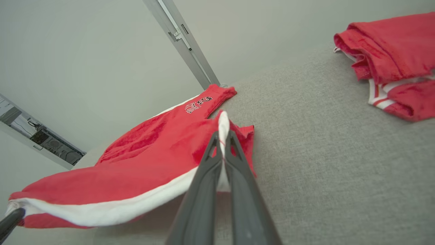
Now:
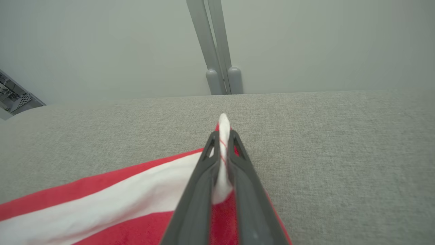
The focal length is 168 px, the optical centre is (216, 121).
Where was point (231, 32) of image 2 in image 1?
[212, 62]
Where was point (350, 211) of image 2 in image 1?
[254, 100]
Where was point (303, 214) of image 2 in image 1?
[237, 108]
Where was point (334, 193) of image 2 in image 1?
[249, 98]
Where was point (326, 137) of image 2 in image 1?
[250, 83]
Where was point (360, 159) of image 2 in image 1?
[262, 84]
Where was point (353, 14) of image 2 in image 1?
[279, 25]
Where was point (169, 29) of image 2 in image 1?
[173, 73]
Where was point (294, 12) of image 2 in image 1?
[243, 37]
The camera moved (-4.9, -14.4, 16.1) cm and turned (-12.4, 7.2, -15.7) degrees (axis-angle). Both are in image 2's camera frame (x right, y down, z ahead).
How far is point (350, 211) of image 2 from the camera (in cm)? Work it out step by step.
Same point in image 1: (254, 100)
Lens distortion: too large to triangulate
Depth ~ 11.3 cm
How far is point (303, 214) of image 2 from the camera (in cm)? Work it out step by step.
Same point in image 1: (237, 108)
Lens distortion: small
Without the rotation = (237, 108) rotated by (12.4, -7.2, 15.7) degrees = (224, 74)
Disparity in y = 74 - 214 = -140 px
Pixels from centre = 74 - 121 = -47 px
Depth = (focal length * move down - pixels from centre * move ahead) / disparity = (168 * (-14.4) - (-47) * 16.1) / (-140) = (-2419.2 - (-756.7)) / (-140) = -1662.5 / (-140) = 11.9 cm
